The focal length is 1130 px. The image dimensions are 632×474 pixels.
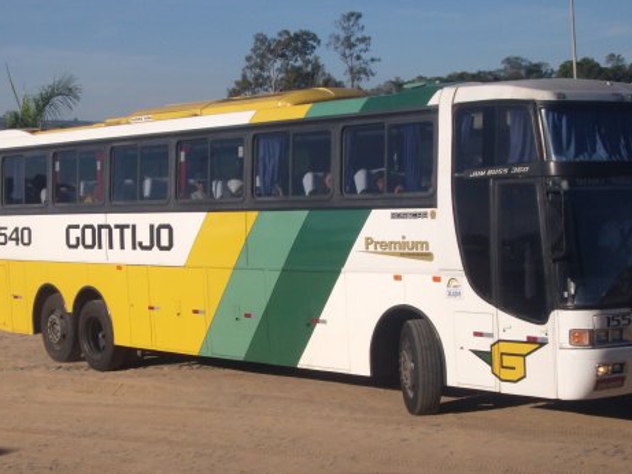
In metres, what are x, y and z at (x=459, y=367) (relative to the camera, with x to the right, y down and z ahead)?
(1.43, 1.30, 11.24)

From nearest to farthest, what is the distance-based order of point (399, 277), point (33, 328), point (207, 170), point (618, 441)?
point (618, 441)
point (399, 277)
point (207, 170)
point (33, 328)

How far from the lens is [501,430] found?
430 inches

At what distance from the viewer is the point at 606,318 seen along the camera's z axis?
1012cm

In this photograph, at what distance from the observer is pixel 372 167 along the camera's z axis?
40.6 feet

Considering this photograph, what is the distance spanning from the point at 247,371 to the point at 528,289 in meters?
6.28

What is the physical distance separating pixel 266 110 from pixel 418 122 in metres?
2.78

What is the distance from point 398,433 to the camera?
11.1 m

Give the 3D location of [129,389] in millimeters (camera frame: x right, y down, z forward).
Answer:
(-2443, 2004, 14939)

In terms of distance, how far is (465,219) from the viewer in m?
11.2

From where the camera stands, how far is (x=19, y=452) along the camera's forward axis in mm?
11240

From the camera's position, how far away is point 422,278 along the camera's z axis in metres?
11.7

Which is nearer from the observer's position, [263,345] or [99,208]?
[263,345]

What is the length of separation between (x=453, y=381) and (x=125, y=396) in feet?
16.1

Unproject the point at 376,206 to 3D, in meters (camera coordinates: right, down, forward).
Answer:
(0.65, -0.33, 12.25)

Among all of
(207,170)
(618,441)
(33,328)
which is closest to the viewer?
(618,441)

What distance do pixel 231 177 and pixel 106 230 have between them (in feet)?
9.50

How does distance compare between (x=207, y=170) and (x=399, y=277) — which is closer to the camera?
(x=399, y=277)

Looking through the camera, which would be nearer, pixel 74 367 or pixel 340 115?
pixel 340 115

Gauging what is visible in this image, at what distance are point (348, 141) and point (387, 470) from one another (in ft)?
14.4

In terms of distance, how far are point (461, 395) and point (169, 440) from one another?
352 cm

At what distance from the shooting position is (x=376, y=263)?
12.3 m

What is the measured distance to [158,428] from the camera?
1214cm
